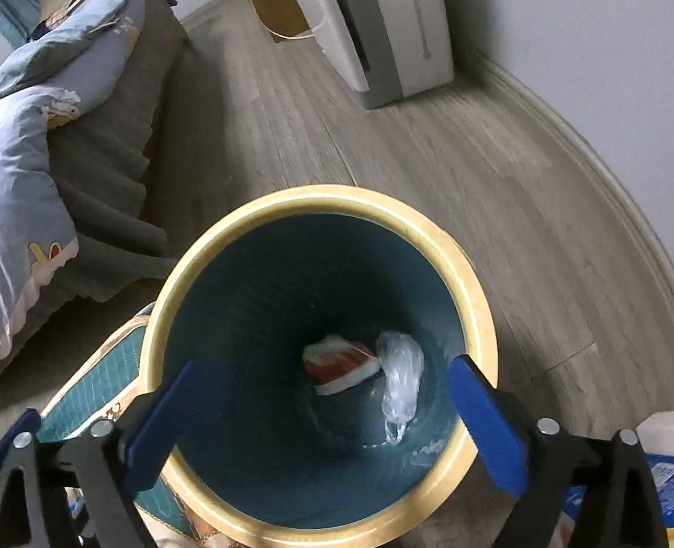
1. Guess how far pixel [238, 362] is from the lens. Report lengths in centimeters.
Approx. 31.2cm.
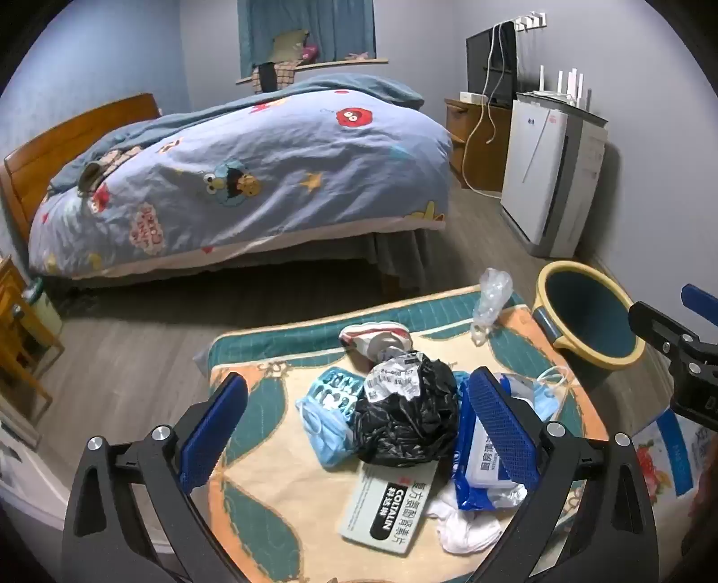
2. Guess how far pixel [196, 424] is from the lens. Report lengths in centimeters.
Approx. 7.0cm.
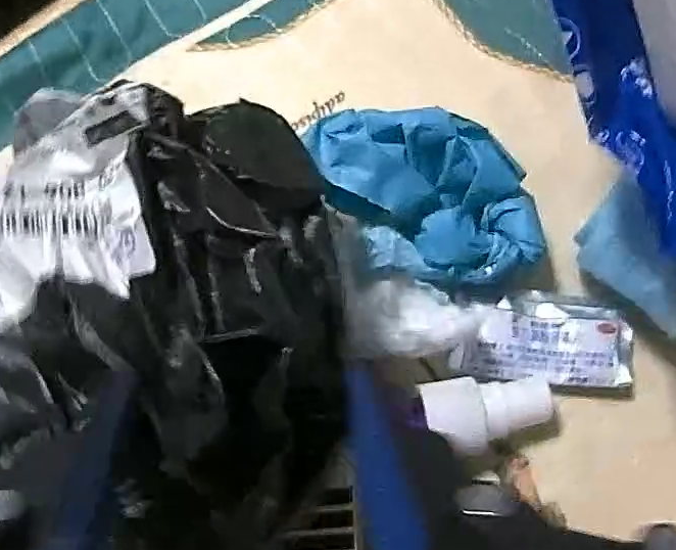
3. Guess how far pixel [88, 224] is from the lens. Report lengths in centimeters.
Approx. 12.9cm.
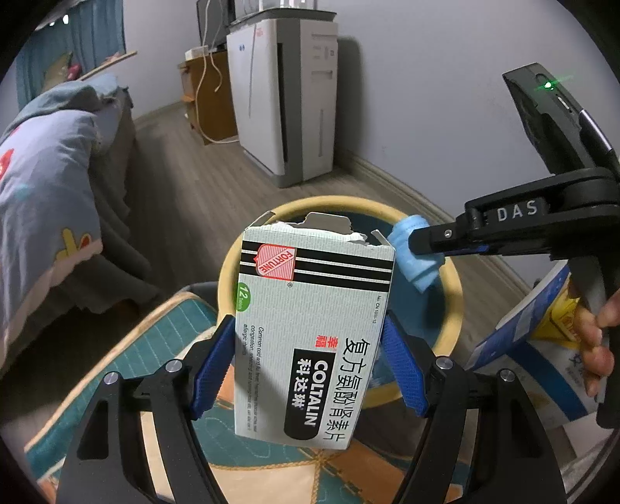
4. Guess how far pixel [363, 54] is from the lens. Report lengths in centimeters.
Approx. 51.8cm.
